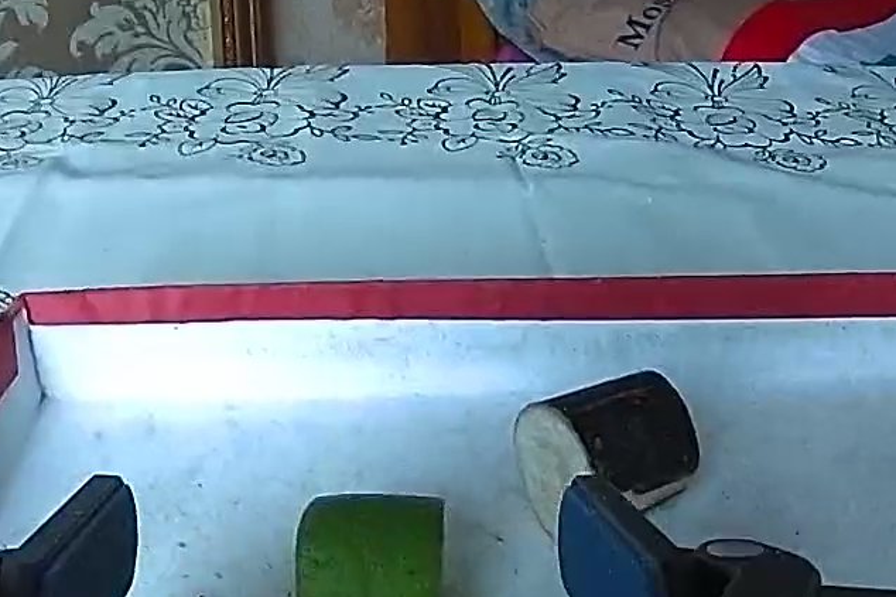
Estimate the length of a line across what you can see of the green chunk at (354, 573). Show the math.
Physical span: about 2.9 cm
Edges: (296, 573), (441, 573)
Apparent span = 441 - 296 = 145 px
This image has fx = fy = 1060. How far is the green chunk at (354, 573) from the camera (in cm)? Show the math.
Depth = focal length * physical span / apparent span = 1060 * 2.9 / 145 = 21.2 cm
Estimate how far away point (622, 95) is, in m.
0.55
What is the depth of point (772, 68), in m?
0.59
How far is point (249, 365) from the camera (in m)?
0.30
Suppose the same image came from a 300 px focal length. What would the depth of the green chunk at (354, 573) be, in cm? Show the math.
Depth = focal length * physical span / apparent span = 300 * 2.9 / 145 = 6.0 cm
